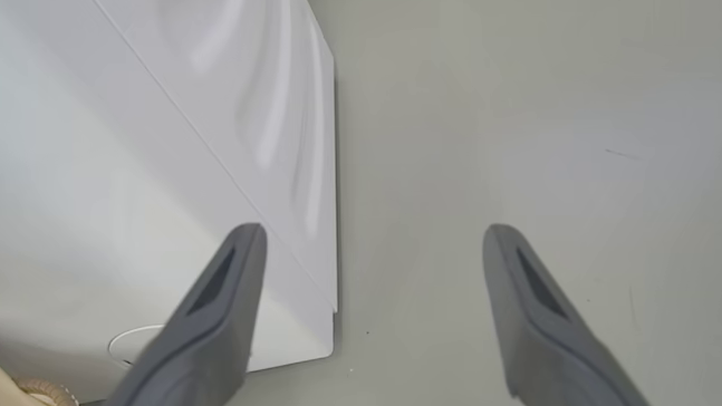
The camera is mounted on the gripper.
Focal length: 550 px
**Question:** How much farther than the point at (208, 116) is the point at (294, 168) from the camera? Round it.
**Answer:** 5 in

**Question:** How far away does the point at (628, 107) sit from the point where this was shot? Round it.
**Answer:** 19 in

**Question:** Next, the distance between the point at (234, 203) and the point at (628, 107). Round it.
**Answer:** 14 in

